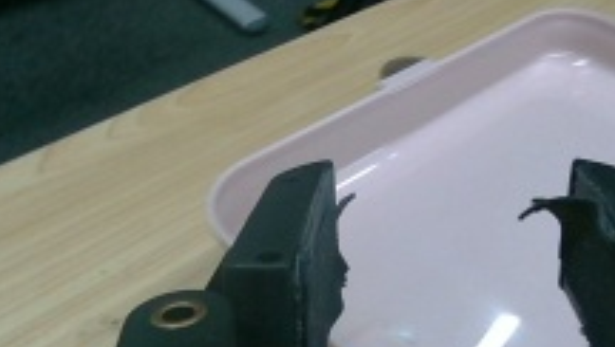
Along the viewing direction, how far away is the spot at (169, 29), in cm? Format: JSON
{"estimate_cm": 161.5}

I'd like the distance from the camera to the spot at (86, 163). Measure in cm. Format: JSON
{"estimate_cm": 37.1}

How far off is the spot at (377, 200) from whoever took this picture, in cm? Format: JSON
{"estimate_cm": 24.0}

Estimate depth: the spot at (35, 52). Measure in cm. Format: JSON
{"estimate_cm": 153.9}

Is the spot at (607, 120) less than 10 cm away from where the picture was taken? Format: JSON
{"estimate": false}

Which of the spot at (155, 254) or the spot at (86, 118) is the shorter distance from the camera? Format: JSON
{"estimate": "spot at (155, 254)"}

